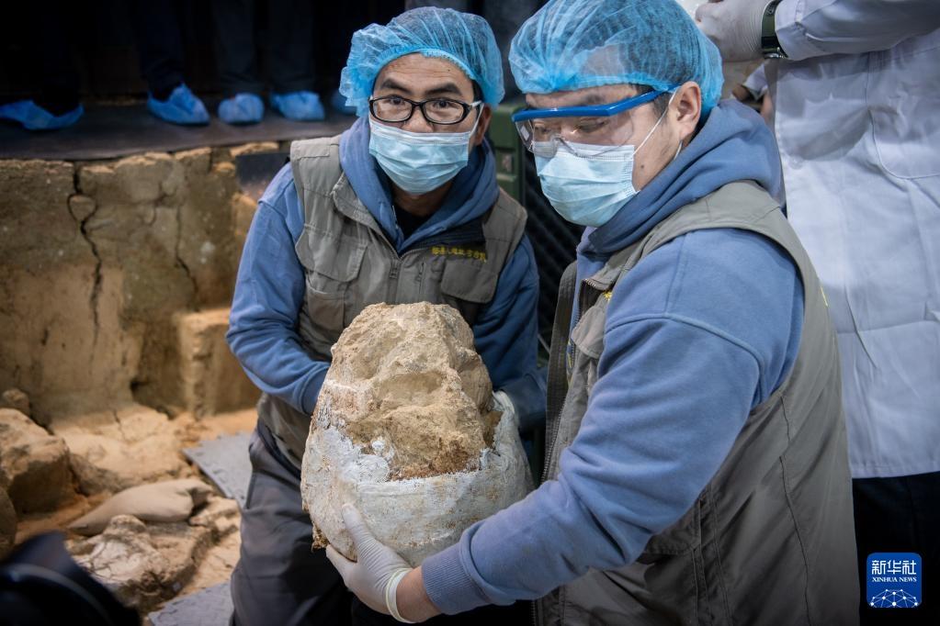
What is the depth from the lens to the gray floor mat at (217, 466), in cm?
357.0
